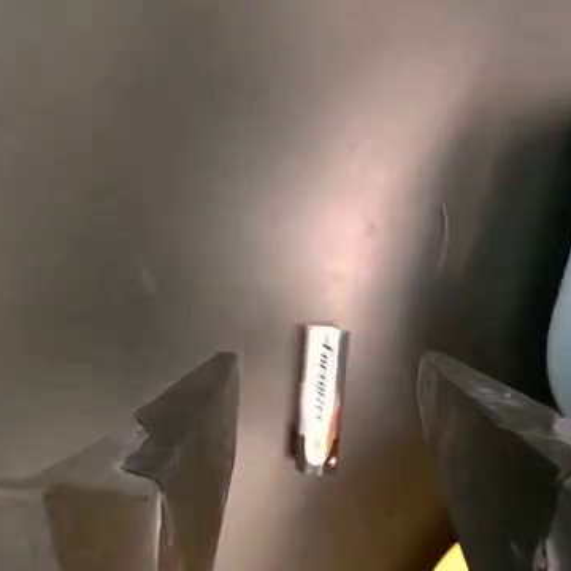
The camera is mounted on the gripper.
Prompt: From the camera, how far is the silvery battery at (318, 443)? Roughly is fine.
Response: 7 inches

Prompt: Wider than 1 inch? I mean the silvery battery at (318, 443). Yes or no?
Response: no

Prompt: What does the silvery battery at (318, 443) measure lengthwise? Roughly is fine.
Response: 2 inches

